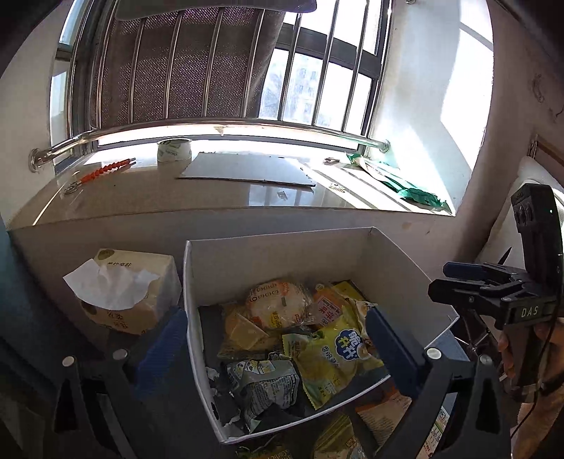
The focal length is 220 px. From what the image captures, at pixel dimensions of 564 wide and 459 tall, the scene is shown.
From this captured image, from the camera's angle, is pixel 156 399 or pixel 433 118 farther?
pixel 433 118

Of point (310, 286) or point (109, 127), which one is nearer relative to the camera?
point (310, 286)

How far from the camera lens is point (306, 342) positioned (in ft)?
0.802

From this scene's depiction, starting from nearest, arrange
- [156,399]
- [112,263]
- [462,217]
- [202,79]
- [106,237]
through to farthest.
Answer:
[156,399], [112,263], [106,237], [202,79], [462,217]

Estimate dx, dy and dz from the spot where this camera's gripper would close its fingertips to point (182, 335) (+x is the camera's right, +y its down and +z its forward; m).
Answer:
(-0.049, 0.012, -0.033)

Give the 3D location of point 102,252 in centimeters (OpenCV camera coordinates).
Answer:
(-25.6, 1.1, 24.2)

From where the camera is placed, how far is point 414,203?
1.663ft

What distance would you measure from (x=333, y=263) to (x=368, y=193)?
0.246m

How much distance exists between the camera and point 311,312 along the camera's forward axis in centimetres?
28.6

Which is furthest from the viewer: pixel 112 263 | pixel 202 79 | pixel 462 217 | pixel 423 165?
pixel 423 165

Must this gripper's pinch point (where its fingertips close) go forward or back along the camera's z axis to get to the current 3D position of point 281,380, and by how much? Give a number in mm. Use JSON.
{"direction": "forward", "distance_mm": 52}

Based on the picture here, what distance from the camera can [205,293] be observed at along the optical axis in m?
0.282

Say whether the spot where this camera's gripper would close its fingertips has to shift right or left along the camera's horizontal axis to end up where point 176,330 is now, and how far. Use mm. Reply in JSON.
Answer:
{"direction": "left", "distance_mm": 50}

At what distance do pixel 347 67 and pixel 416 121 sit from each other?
33.0 centimetres

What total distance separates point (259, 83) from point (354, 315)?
2.315 feet

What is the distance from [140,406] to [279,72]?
795mm

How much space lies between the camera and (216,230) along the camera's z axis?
32.1 cm

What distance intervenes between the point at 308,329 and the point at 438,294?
0.175 meters

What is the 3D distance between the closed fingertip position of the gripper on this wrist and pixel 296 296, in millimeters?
160

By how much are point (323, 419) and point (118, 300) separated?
0.878 ft

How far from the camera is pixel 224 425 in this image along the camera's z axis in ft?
0.544

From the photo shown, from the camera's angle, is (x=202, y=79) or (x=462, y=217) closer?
(x=202, y=79)

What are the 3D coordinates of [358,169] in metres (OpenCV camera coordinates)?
(0.273, -0.256, 0.671)

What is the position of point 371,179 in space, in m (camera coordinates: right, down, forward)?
(0.285, -0.200, 0.599)

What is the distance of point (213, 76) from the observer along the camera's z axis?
19.70 inches

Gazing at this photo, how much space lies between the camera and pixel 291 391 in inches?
7.22

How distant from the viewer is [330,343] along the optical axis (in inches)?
9.00
